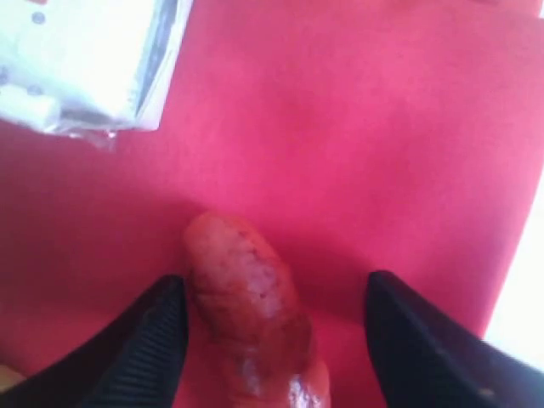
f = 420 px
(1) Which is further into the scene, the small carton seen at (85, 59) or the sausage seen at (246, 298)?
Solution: the sausage
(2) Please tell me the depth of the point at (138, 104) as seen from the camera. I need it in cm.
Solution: 9.2 cm
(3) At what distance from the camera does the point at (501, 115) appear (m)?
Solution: 0.110 m
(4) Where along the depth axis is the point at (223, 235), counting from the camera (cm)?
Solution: 11.2 cm
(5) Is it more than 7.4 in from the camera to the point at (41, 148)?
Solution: nope
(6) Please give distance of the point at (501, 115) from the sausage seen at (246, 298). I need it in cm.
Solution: 8.1 cm
